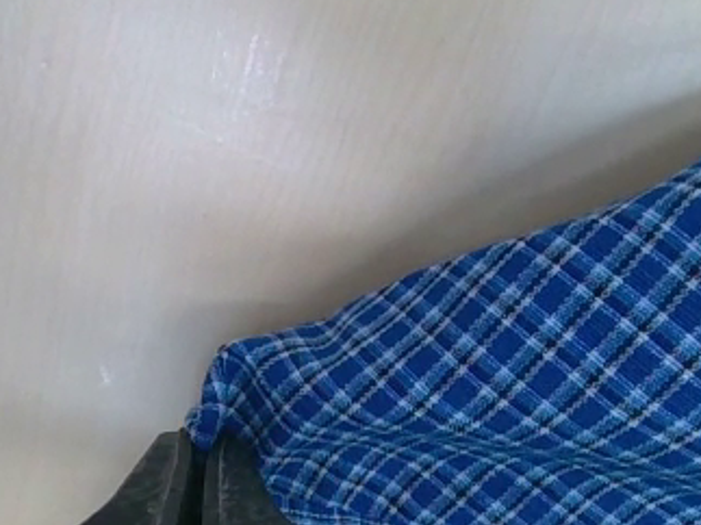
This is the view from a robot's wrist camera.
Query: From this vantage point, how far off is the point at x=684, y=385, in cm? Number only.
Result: 13.6
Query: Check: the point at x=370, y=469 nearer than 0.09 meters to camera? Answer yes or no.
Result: No.
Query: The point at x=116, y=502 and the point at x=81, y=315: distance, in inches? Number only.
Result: 2.3
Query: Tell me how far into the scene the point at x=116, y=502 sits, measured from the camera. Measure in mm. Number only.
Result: 103
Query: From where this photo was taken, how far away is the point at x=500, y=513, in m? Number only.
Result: 0.146
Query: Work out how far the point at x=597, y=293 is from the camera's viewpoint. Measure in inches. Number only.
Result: 5.3
